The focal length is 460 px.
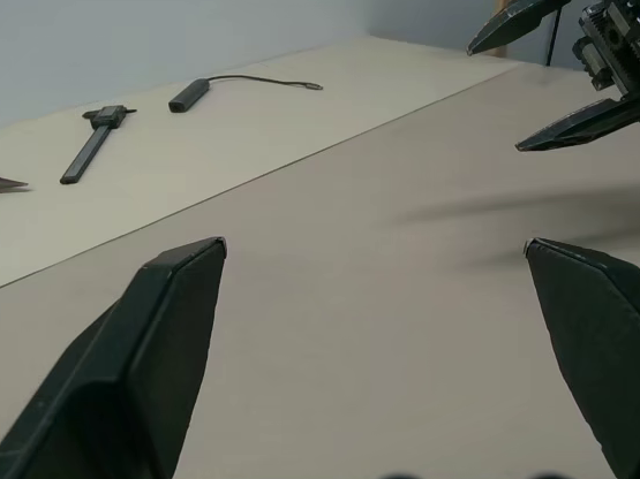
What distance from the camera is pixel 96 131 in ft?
1.78

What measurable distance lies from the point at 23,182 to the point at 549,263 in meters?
0.48

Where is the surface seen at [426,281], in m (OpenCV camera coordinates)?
(0.068, 0.027, 0.289)

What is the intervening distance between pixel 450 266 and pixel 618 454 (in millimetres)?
233

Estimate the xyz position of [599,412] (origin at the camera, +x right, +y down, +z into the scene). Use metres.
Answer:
(0.048, 0.030, 0.076)

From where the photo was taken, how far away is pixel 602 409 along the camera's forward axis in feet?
0.25

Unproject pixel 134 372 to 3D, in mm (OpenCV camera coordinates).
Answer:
(-25, 18, 62)

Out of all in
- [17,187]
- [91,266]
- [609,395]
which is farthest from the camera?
[17,187]

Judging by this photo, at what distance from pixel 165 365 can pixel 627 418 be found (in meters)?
0.07

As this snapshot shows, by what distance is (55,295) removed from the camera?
0.30 metres

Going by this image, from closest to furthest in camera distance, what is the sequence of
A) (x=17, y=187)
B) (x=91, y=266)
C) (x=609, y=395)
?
(x=609, y=395)
(x=91, y=266)
(x=17, y=187)

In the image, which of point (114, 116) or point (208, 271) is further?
point (114, 116)

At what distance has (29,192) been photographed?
16.98 inches

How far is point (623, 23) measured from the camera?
220 mm

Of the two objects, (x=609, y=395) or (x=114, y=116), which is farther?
(x=114, y=116)

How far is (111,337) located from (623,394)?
0.08 metres

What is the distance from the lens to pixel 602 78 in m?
0.25

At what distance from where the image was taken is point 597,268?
0.08m

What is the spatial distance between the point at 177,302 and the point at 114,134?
21.37 inches

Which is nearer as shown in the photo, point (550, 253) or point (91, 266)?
point (550, 253)

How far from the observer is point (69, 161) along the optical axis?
48.7 cm

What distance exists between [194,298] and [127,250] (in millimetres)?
287

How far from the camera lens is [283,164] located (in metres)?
0.46
